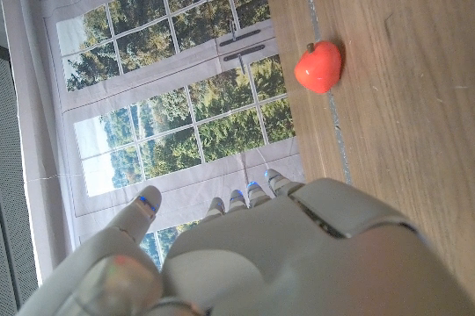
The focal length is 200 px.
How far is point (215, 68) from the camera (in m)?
0.598
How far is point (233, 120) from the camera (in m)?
0.590
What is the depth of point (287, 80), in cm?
54.3
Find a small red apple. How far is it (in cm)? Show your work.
Pixel: (317, 68)
Endpoints: (303, 55), (339, 77)
Span in the image = sqrt((339 - 303)^2 + (77 - 55)^2) = 42 px
True span ≈ 5.5 cm
Depth = focal length * true span / span in the image = 200 * 5.5 / 42 = 26.2 cm
